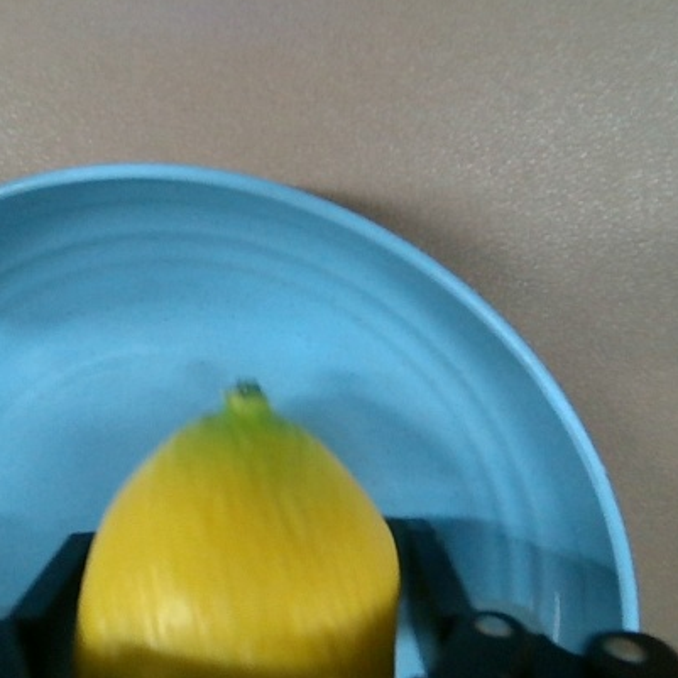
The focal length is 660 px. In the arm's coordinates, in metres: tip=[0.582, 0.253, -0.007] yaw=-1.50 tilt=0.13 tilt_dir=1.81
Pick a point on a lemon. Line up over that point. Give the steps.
Lemon: pixel (239, 589)
Going straight down, the gripper lands at: (255, 549)
Offset right in the picture ~ 0.009 m (as if seen from straight overhead; perspective puts the point's pixel left of the landing spot)
Offset up in the picture ~ 0.026 m (as if seen from straight overhead; perspective puts the point's pixel below the landing spot)
Picture right, in the arm's axes = (cos(yaw), sin(yaw)) = (cos(-1.50), sin(-1.50)) = (0.071, -0.997)
Picture up, in the arm's axes = (-sin(yaw), cos(yaw)) = (0.997, 0.071)
Move = offset right * picture right + offset up * picture up = 0.009 * (0.071, -0.997) + 0.026 * (0.997, 0.071) = (0.027, -0.007) m
Goal = tip + move = (0.582, 0.253) + (0.027, -0.007) = (0.609, 0.246) m
Length of the move = sqrt(0.027**2 + (-0.007)**2) = 0.028 m
Already lined up (within 0.02 m)? 0.028 >= 0.02, so no
